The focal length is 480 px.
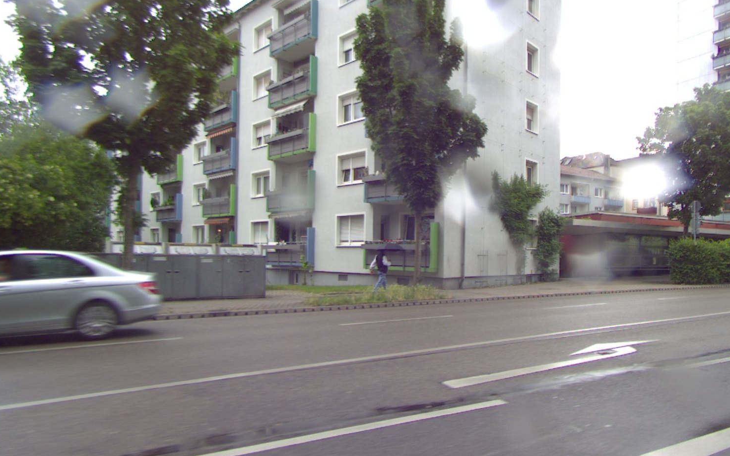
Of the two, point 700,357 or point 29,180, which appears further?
point 29,180

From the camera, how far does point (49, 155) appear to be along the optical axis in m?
20.0

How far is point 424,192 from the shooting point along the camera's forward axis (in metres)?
14.8

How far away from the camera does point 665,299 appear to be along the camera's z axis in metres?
14.2

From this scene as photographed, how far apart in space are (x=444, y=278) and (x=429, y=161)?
562cm

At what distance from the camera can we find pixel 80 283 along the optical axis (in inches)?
308

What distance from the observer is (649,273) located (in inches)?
1117

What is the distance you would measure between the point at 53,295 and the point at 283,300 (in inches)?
242

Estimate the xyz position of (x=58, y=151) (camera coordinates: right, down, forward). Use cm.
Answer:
(-1266, -304, 2093)

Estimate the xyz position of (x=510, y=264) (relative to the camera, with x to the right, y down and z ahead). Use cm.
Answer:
(679, 165, 2216)

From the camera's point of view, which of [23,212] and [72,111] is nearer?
[72,111]

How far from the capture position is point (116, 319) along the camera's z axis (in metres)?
8.12

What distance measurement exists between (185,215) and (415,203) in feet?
79.8

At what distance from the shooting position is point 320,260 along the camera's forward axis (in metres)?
23.9

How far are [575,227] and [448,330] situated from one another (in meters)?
22.3

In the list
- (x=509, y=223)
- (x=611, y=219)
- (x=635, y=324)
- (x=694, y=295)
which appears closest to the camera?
(x=635, y=324)

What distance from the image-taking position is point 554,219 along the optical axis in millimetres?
24133

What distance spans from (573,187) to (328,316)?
6913cm

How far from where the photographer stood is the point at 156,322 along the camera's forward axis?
27.6 ft

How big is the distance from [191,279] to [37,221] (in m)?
13.8

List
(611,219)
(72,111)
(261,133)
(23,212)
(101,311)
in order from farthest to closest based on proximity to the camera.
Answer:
(261,133) → (611,219) → (23,212) → (72,111) → (101,311)

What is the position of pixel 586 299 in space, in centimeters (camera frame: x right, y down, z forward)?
(661, 205, 1405)

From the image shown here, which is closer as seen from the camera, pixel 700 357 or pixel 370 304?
pixel 700 357
